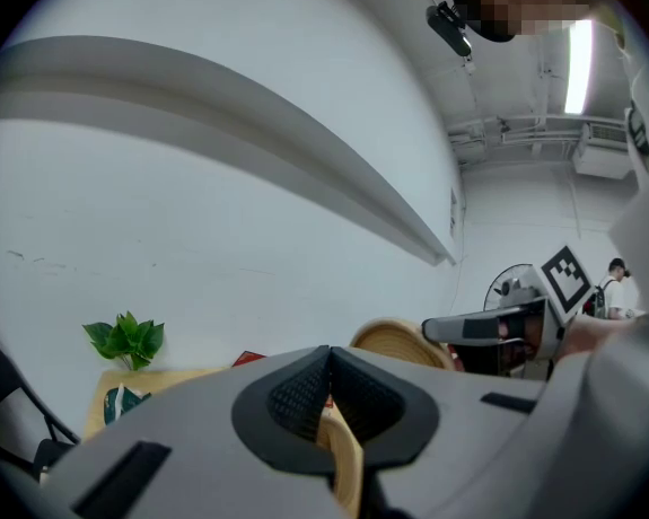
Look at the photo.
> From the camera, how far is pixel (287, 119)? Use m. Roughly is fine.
0.40 m or so.
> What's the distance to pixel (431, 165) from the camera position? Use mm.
I'd say 1087 mm.
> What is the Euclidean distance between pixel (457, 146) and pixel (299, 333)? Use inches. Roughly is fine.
That's roughly 119 in.
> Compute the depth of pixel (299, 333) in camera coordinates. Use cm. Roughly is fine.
Around 62 cm.
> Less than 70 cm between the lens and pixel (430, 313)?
No
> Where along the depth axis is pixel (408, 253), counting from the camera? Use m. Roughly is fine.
Somewhere near 1.20 m.
